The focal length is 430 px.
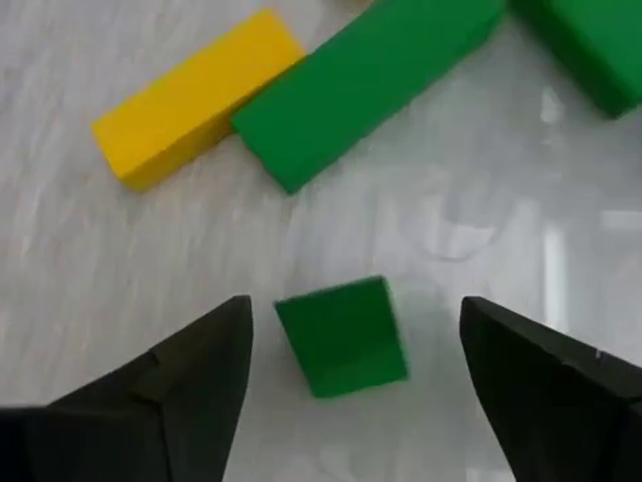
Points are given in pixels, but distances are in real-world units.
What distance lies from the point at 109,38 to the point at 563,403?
0.196 metres

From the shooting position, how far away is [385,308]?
113 millimetres

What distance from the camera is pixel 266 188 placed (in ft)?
0.500

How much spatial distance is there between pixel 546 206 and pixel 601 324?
0.038 m

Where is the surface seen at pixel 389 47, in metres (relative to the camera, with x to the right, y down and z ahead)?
(0.022, -0.061, 0.137)

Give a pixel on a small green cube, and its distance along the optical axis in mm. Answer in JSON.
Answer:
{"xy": [343, 334], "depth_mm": 116}

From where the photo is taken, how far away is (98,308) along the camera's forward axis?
153mm

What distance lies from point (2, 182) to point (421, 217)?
16.2cm

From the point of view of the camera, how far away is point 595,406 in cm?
6.3

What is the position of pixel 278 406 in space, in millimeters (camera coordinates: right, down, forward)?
(-13, 52, 138)

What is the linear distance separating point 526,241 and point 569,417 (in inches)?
3.04

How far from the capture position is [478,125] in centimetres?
14.6

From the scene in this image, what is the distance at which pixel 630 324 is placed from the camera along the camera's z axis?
12.8cm

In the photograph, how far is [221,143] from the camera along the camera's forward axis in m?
0.158

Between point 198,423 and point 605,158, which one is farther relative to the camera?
point 605,158

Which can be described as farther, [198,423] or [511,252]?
[511,252]

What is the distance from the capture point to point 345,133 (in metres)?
0.134
